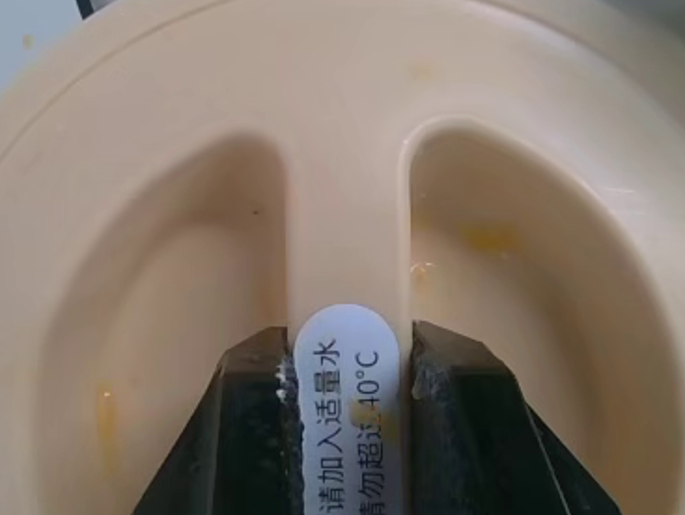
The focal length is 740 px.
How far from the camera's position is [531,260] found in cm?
10.9

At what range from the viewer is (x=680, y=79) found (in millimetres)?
112

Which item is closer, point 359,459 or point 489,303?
point 359,459

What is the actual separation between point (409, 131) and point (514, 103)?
0.053ft

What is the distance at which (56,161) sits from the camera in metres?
0.101

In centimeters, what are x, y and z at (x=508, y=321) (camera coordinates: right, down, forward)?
(2.4, 1.0, 11.0)

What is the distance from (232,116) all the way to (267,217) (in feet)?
0.050

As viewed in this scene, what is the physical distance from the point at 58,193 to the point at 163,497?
51mm

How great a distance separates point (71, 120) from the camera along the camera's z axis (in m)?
0.103

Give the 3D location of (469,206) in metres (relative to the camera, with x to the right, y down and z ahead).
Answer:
(0.018, -0.007, 0.110)

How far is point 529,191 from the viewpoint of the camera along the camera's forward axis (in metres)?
0.105

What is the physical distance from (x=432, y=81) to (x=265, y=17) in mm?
26

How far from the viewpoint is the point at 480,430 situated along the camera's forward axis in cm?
7.4

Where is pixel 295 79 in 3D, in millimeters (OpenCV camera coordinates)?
(-7, -25, 103)

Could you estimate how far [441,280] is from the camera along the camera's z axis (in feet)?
0.374

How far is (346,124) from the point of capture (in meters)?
0.100

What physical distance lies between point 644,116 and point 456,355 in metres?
0.049

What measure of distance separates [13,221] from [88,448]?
0.034m

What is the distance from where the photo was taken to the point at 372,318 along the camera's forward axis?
90 mm
